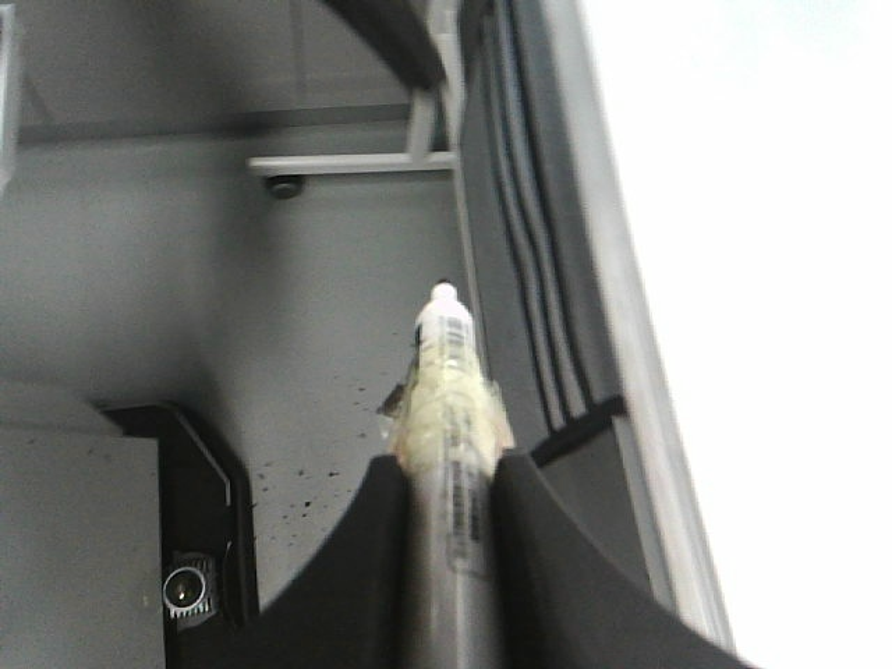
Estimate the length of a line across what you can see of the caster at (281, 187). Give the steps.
Physical span ≈ 6.6 cm
Endpoints: (265, 187), (303, 187)
Span in pixels = 303 - 265 = 38 px
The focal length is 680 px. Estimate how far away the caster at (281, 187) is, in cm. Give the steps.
Distance from the camera = focal length * physical span / span in pixels = 680 * 6.6 / 38 = 118.1 cm
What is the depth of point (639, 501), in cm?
40.3
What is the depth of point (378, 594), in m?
0.075
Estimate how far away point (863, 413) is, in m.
0.236
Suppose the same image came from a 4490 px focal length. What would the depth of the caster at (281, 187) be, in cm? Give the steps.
Distance from the camera = focal length * physical span / span in pixels = 4490 * 6.6 / 38 = 779.8 cm
